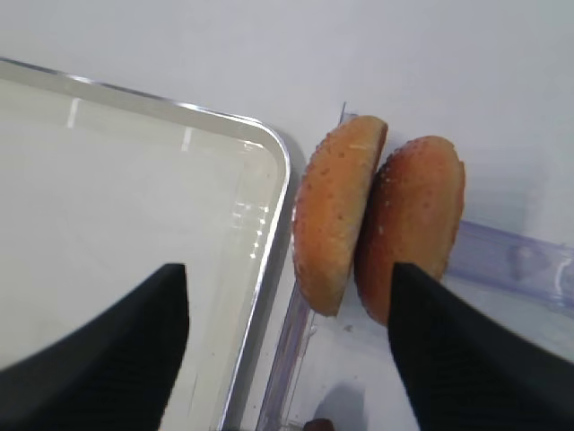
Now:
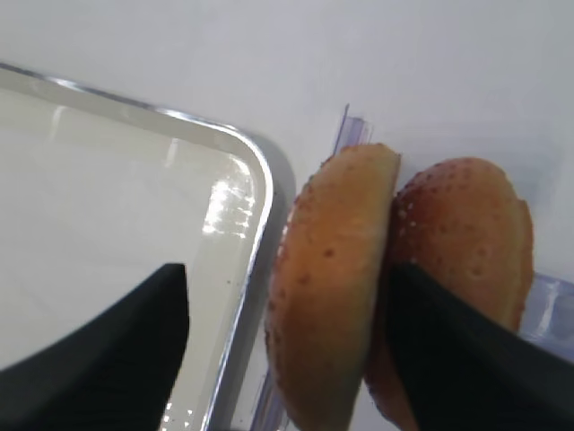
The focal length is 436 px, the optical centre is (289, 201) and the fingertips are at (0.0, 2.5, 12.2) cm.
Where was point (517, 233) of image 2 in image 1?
[455, 180]
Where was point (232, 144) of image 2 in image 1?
[254, 133]
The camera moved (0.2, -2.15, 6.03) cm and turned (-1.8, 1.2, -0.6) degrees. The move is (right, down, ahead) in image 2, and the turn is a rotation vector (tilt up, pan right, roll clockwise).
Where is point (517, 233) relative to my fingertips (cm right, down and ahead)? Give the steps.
Same point in image 1: (455, 180)
Lens distortion: small
Corrected for the turn = (455, 180) rotated by (1.8, -1.2, 0.6) degrees = (445, 168)
Shift in x = 445 − 517 = -72 px
Pixels from centre = 445 − 289 = 156 px
Depth = (focal length × move right − pixels from centre × move ahead) ÷ shift = (436 × 0.2 − 156 × 6.03) ÷ (-72) = (87.2 − 940.68) ÷ (-72) = -853.48 ÷ (-72) = 11.9 cm
Right of the camera = (x − centre x) × depth ÷ focal length = (517 − 289) × 11.9 ÷ 436 = 6.2 cm
Down from the camera = (y − centre y) × depth ÷ focal length = (233 − 201) × 11.9 ÷ 436 = 0.9 cm
Offset = (right, down, depth) − fingertips = (6.2, 0.9, 11.9) − (0.0, 2.5, 12.2) = (6.2, -1.6, -0.3) cm
Between the fingers? no
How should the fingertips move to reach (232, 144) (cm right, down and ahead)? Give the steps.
Same point in image 1: (254, 133)
Lens distortion: small, but the point shifts too little to triangulate reliably
Depth ≈ 20.5 cm
Right of the camera = (x − centre x) × depth ÷ focal length = (232 − 289) × 20.5 ÷ 436 = -2.7 cm
Down from the camera = (y − centre y) × depth ÷ focal length = (144 − 201) × 20.5 ÷ 436 = -2.7 cm
Offset = (right, down, depth) − fingertips = (-2.7, -2.7, 20.5) − (0.0, 2.5, 12.2) = (-2.7, -5.2, 8.3) cm
Between the fingers? no
